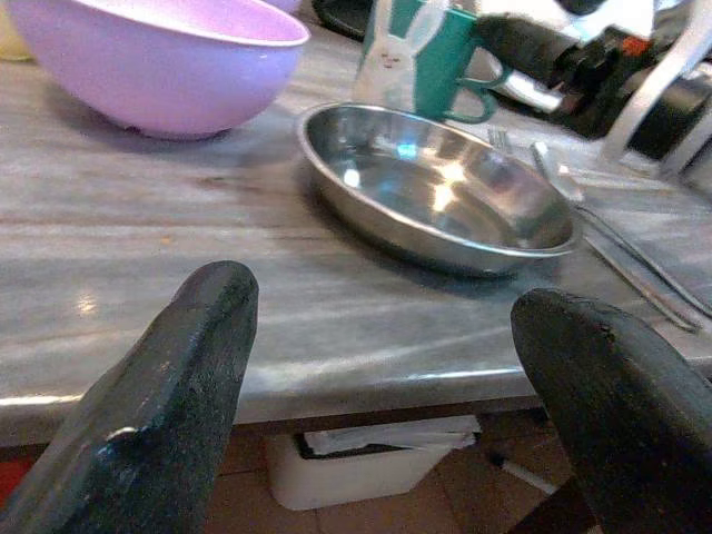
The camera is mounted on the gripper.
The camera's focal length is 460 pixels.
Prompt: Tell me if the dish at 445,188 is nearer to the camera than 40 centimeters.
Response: Yes

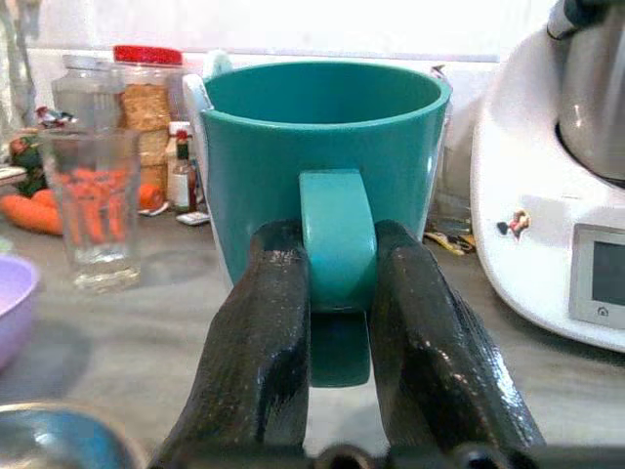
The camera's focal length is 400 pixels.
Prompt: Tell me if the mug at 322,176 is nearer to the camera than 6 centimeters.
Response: No

